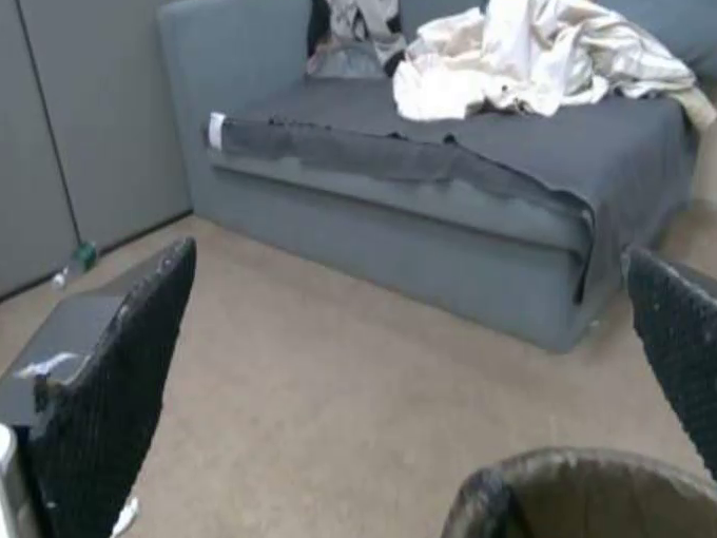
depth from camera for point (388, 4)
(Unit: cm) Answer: 168
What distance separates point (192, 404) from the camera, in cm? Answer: 101
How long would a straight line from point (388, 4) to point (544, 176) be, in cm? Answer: 98
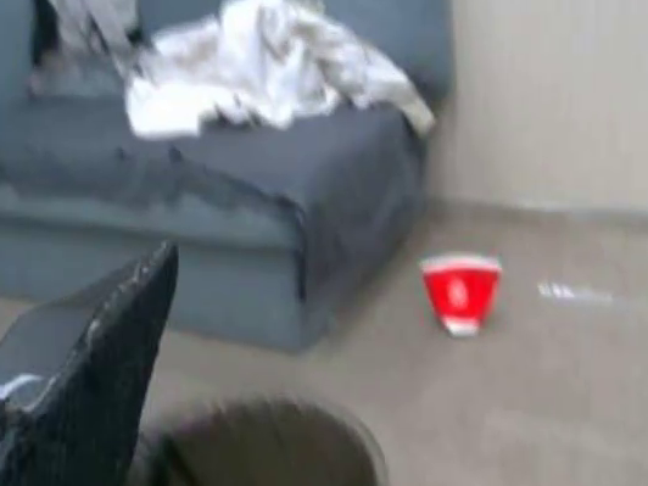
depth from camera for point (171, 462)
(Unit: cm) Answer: 56
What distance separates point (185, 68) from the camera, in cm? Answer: 149
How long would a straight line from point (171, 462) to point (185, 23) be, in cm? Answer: 137
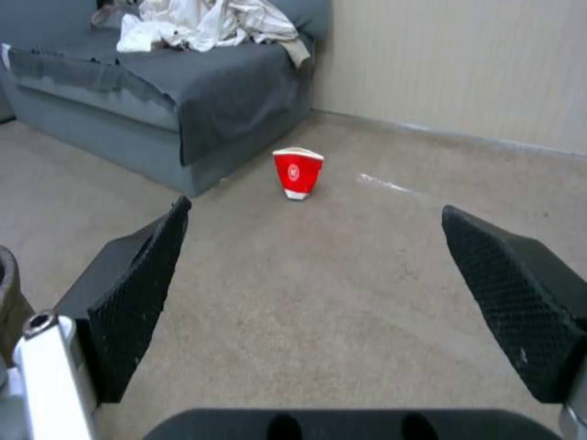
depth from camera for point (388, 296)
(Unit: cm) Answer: 62
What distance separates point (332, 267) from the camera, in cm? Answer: 69
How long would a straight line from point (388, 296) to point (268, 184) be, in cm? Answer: 49
